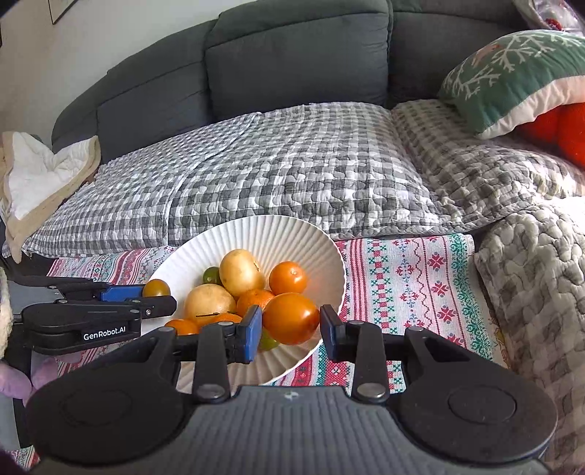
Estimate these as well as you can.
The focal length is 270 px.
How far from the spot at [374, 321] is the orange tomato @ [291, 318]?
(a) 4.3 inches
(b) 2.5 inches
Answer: a
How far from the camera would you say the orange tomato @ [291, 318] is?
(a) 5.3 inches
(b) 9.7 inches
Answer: a
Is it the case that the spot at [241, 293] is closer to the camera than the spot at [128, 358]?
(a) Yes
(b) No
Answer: b
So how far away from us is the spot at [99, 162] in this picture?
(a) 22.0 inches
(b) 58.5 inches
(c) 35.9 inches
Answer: c
